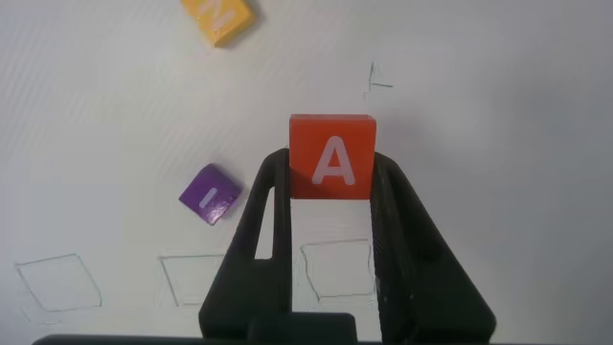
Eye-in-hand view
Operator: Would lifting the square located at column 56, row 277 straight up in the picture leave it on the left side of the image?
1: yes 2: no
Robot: 1: yes
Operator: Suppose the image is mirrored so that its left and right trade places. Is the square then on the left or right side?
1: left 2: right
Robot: 2: right
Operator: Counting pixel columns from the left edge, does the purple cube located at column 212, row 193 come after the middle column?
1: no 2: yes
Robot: 1: no
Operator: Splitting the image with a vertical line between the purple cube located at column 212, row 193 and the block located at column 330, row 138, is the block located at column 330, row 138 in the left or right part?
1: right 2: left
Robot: 1: right
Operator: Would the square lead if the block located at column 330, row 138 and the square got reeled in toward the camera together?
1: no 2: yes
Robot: 1: no
